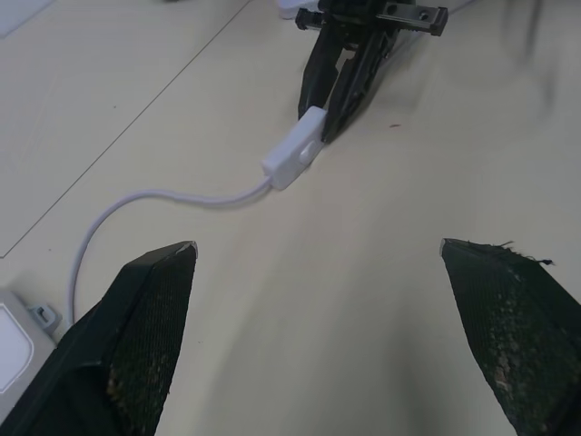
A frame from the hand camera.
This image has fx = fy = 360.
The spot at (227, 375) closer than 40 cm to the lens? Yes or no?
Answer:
yes
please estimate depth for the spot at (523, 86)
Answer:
~22.6 cm
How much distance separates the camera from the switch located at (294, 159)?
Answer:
~22.4 cm
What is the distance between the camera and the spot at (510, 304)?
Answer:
~7.1 cm
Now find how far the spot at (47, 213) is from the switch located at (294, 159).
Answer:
~21.7 cm
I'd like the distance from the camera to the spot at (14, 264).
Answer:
~26.9 cm
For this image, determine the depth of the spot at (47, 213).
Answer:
~29.3 cm
